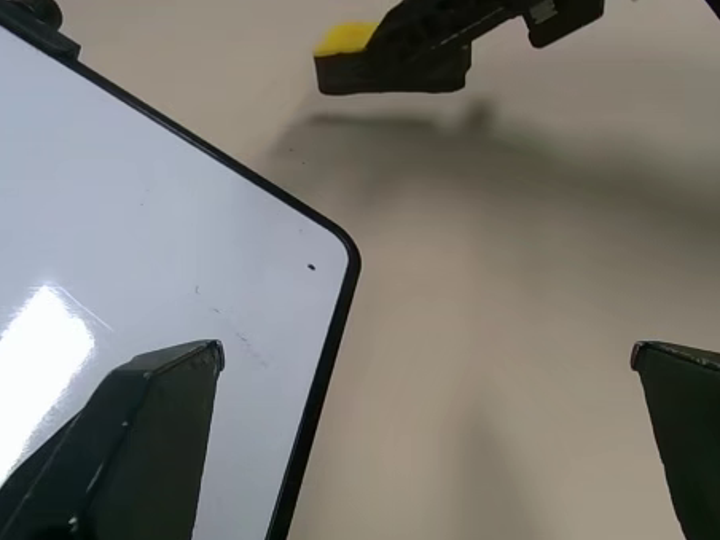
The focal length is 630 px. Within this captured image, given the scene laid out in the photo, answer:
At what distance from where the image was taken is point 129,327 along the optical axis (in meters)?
0.129

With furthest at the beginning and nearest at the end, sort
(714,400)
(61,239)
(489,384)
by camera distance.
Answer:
(489,384)
(61,239)
(714,400)

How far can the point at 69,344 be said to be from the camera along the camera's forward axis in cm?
12.1

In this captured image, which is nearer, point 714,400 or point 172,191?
point 714,400

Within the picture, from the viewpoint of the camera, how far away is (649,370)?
97 mm

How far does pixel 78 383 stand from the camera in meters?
0.119

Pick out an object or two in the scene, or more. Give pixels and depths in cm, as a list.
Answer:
- eraser (346, 40): 27.3 cm

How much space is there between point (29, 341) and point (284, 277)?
0.057m

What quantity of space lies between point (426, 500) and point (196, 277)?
80 mm

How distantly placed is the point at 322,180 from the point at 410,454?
0.436 ft

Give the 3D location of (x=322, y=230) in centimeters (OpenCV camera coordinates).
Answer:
(-1.0, -1.0, 16.4)

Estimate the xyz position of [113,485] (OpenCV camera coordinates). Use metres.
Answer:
(-0.025, 0.022, 0.063)

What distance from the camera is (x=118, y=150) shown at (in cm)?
14.3

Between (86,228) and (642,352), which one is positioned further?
(86,228)

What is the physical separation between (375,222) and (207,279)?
0.365 feet

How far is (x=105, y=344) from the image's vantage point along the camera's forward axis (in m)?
0.125

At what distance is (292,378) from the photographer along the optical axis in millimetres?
143

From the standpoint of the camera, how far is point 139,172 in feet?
0.470
